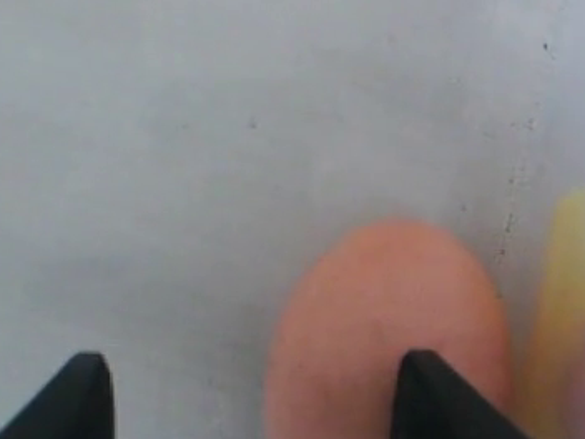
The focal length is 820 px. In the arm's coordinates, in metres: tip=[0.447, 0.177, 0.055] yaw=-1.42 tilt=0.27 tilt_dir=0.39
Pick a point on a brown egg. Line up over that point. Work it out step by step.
Brown egg: pixel (398, 288)
Going straight down, the gripper lands at: (269, 356)
Gap right in the image ≈ 0.022 m
Gap up in the image ≈ 0.015 m
Image right, in the arm's axes = (cos(yaw), sin(yaw)) = (cos(-1.42), sin(-1.42)) = (0.150, -0.989)
Image up, in the arm's axes = (-sin(yaw), cos(yaw)) = (0.989, 0.150)
Move = gap right × image right + gap up × image up = 0.022 × (0.150, -0.989) + 0.015 × (0.989, 0.150) = (0.018, -0.020) m
New position = tip + move = (0.447, 0.177) + (0.018, -0.020) = (0.465, 0.157) m
Length of the move = √(0.018² + (-0.020)²) = 0.027 m
Lined up before moving (within 0.02 m)? 0.027 ≥ 0.02, so no
